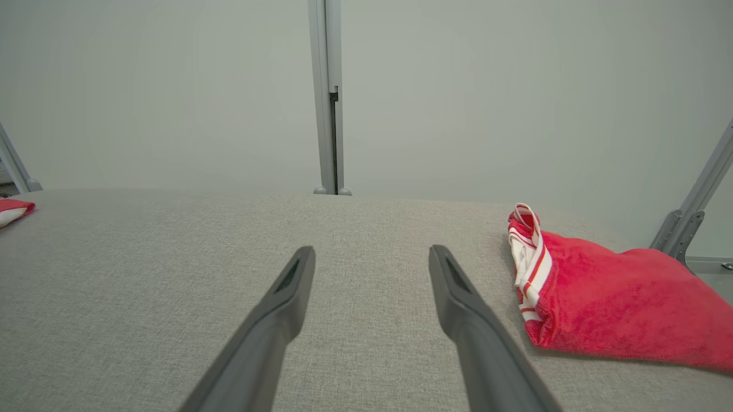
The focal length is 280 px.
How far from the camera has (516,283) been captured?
26.1 centimetres

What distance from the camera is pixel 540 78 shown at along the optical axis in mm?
651

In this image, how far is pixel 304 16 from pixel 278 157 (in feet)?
1.11

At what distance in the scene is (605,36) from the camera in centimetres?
59.9

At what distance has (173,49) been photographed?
26.63 inches

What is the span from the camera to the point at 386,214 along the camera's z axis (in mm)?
405

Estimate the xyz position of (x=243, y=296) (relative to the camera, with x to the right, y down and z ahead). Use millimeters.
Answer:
(-109, 60, 248)

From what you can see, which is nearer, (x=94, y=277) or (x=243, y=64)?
(x=94, y=277)

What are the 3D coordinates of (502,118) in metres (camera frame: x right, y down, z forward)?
(0.337, -0.275, 0.698)

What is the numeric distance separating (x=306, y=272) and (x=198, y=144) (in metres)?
0.86

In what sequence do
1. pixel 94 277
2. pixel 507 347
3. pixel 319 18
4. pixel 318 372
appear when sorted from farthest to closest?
pixel 319 18, pixel 94 277, pixel 318 372, pixel 507 347

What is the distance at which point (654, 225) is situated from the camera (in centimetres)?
78.0

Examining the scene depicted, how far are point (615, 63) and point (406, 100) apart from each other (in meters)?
0.48

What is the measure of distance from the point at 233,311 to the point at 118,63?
33.88 inches

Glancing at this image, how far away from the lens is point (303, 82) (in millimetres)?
698

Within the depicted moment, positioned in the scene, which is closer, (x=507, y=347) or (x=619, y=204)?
(x=507, y=347)

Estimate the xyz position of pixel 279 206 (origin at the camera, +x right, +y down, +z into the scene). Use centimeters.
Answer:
(-13.3, -3.4, 42.8)

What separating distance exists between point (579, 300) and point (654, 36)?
765 millimetres

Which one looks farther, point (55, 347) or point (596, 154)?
point (596, 154)

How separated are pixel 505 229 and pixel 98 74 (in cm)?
104.1

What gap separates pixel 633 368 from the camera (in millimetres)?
204

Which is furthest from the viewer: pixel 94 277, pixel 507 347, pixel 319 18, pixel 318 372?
pixel 319 18

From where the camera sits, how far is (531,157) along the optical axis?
73.3 centimetres
